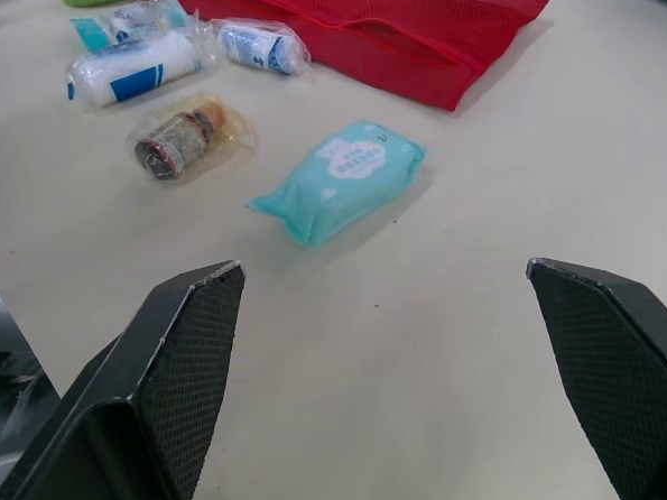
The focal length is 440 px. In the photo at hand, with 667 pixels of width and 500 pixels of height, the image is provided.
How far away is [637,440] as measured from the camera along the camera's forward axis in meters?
0.064

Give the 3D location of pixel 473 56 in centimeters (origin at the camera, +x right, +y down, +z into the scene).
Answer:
(10.3, -14.2, 31.9)

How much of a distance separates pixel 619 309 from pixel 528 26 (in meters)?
0.367

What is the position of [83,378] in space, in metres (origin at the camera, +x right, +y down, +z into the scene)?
(-0.034, 0.017, 0.059)

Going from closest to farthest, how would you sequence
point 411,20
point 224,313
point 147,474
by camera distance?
point 147,474 → point 224,313 → point 411,20

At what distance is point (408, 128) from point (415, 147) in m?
0.049

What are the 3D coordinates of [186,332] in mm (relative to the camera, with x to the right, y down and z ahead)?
(-23, 13, 69)

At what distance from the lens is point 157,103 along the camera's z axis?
0.307 m

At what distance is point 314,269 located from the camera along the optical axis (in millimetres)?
207

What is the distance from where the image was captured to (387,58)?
12.72 inches

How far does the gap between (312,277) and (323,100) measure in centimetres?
15.2

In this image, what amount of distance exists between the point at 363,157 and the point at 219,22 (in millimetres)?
213

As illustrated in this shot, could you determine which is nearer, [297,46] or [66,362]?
[66,362]

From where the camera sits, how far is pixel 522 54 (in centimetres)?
33.1

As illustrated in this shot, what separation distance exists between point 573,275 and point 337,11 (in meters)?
0.367

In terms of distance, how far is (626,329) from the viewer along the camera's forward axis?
66mm

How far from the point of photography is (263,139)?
0.903 ft

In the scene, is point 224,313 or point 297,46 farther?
point 297,46

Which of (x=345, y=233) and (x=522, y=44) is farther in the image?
(x=522, y=44)

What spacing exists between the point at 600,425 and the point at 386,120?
0.802 ft

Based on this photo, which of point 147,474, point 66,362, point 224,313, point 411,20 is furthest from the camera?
point 411,20

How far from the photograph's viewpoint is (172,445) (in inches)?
2.49

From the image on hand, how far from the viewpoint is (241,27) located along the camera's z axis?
34.3 cm
